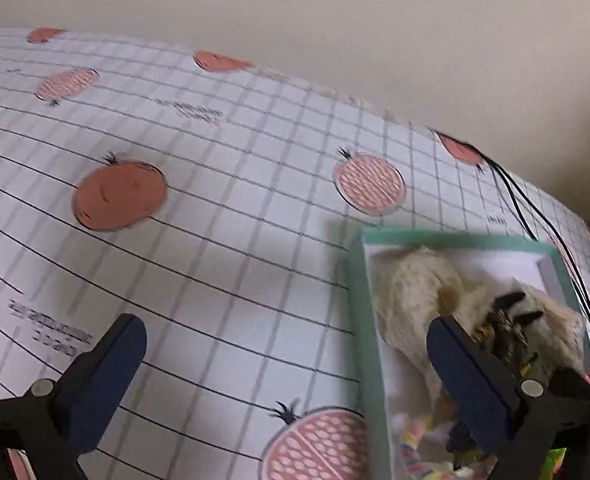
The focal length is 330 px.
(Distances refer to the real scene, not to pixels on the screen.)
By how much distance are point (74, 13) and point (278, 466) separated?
1.806ft

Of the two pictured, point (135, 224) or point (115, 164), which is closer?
point (135, 224)

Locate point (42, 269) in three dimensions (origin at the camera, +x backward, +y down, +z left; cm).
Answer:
(-16.4, 2.1, 15.8)

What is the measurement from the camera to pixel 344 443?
0.159 meters

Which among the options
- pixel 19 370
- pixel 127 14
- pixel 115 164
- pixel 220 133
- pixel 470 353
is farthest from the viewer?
pixel 127 14

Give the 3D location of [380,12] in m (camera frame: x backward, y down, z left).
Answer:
(-0.288, -0.243, -0.095)

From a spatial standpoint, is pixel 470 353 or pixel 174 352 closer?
pixel 470 353

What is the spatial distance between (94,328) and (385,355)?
172 millimetres

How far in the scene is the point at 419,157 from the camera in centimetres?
30.7

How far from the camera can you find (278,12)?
0.307 metres

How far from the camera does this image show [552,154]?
35.6cm

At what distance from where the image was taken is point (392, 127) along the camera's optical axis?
324 mm

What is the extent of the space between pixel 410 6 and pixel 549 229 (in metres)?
0.301

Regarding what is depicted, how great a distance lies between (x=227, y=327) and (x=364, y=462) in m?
0.112

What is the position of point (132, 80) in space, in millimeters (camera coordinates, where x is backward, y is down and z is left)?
(-274, -157, 162)

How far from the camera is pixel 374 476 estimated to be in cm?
14.2

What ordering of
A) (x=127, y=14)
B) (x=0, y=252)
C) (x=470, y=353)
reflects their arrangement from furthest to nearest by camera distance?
(x=127, y=14) → (x=0, y=252) → (x=470, y=353)

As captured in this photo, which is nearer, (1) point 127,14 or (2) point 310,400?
(2) point 310,400

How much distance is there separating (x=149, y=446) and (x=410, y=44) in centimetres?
42.1

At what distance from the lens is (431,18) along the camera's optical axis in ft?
0.915

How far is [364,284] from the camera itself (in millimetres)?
187

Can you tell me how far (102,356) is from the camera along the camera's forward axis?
0.075m

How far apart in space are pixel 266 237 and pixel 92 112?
0.198 m
